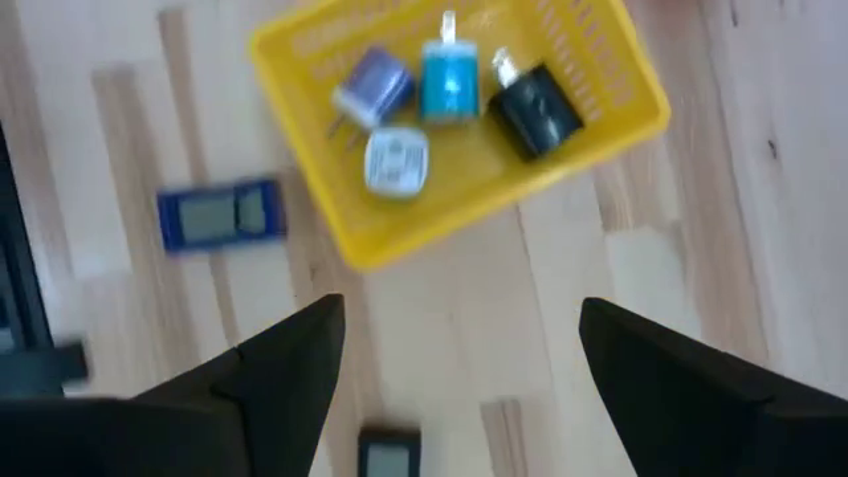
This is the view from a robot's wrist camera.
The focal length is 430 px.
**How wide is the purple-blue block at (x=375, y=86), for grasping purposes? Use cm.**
3.0 cm

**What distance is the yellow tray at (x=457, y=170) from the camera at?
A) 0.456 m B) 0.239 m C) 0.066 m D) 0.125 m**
B)

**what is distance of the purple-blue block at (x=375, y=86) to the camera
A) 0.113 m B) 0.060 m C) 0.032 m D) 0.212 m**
D)

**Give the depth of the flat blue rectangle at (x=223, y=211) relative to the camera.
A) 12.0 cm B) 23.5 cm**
B)

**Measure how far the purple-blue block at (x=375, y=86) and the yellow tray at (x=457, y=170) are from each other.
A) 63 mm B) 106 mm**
A)

